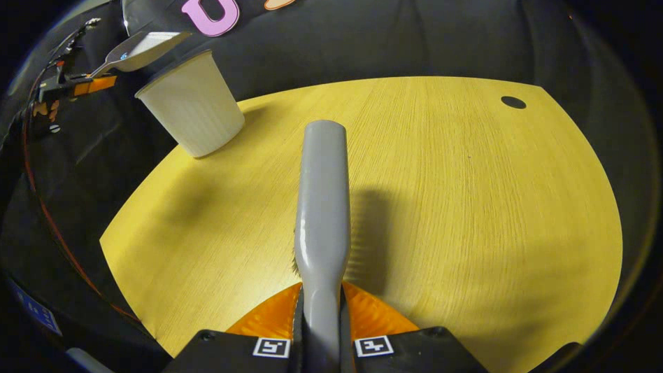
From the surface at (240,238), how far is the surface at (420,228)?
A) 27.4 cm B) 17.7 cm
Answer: B
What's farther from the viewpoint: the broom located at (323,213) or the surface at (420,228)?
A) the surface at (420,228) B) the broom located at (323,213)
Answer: A
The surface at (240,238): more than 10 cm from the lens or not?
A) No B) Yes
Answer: B
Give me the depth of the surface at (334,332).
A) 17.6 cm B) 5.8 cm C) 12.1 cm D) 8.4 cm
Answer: D
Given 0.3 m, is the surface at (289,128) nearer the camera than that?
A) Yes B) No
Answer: B
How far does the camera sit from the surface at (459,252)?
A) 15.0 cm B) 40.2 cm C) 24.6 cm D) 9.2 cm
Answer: A
